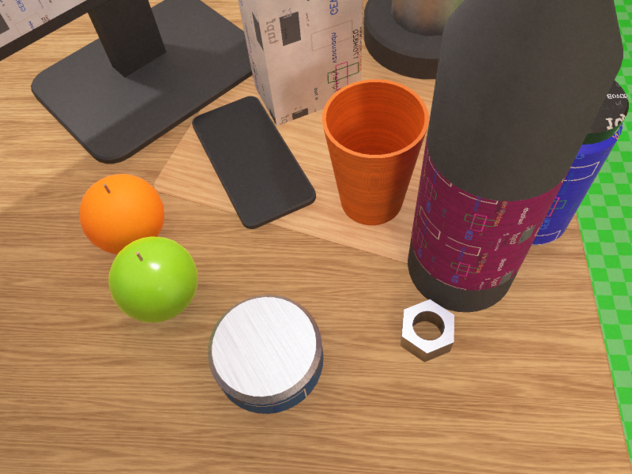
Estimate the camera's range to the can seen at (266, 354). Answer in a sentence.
Looking through the camera, the can seen at (266, 354) is about 42.0 cm away.

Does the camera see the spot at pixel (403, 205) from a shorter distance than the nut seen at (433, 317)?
no

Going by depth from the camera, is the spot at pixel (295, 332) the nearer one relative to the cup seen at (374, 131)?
yes

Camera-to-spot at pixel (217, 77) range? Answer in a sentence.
The camera is separated from the spot at pixel (217, 77) by 61.1 cm.

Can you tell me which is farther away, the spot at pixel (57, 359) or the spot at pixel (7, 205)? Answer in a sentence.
Out of the spot at pixel (57, 359) and the spot at pixel (7, 205), the one further from the camera is the spot at pixel (7, 205).

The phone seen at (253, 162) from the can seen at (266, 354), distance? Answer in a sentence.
From the phone seen at (253, 162) to the can seen at (266, 354) it is 20.5 cm.

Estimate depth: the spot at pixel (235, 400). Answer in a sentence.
Seen from the camera, the spot at pixel (235, 400) lies at a depth of 41.5 cm.

